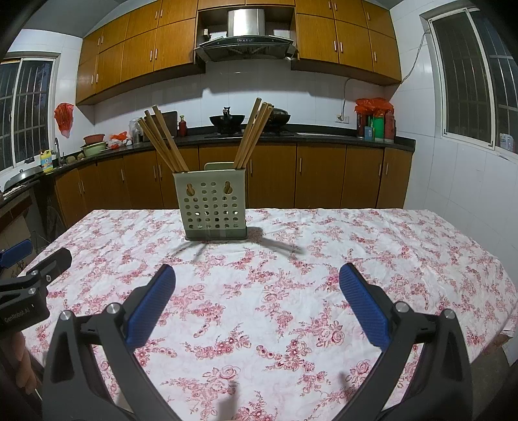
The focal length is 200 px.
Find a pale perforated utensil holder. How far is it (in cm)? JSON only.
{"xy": [213, 214], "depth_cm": 37.6}
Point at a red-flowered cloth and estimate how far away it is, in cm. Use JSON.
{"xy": [258, 335], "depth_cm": 20.3}
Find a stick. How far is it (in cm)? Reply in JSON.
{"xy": [175, 149], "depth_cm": 30.2}
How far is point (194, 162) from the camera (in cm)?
149.2
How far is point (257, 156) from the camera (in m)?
1.481
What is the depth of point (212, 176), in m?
0.339
